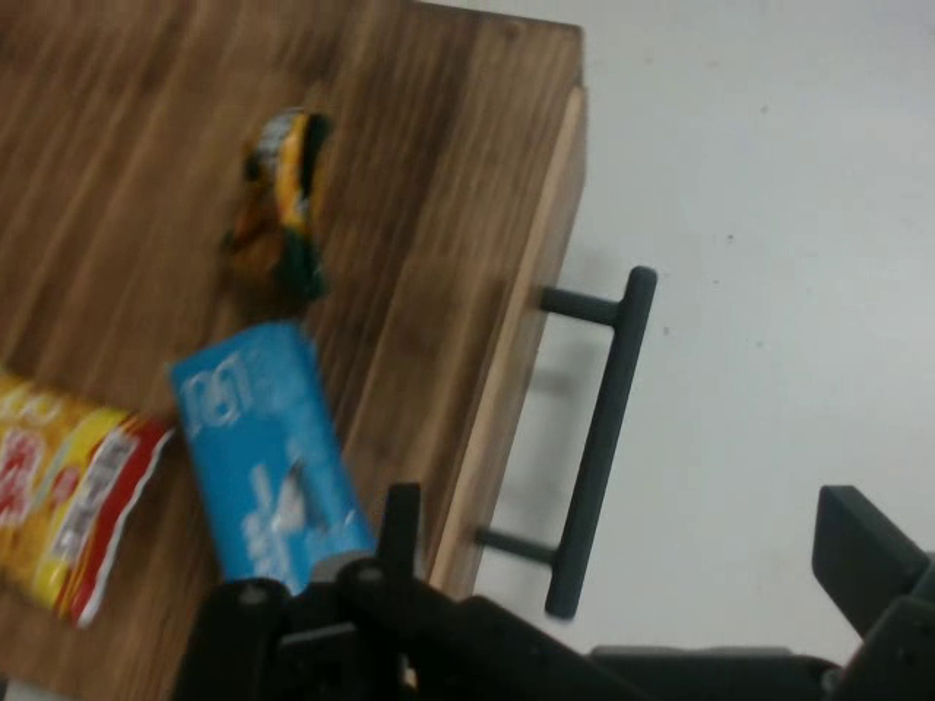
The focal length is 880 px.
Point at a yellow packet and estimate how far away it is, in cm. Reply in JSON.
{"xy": [66, 504], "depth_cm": 35.1}
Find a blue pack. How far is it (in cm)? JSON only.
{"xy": [271, 454], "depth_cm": 33.9}
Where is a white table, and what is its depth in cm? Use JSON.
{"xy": [789, 162], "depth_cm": 54.0}
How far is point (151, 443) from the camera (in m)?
0.365
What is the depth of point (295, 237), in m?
0.342
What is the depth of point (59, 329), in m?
0.416
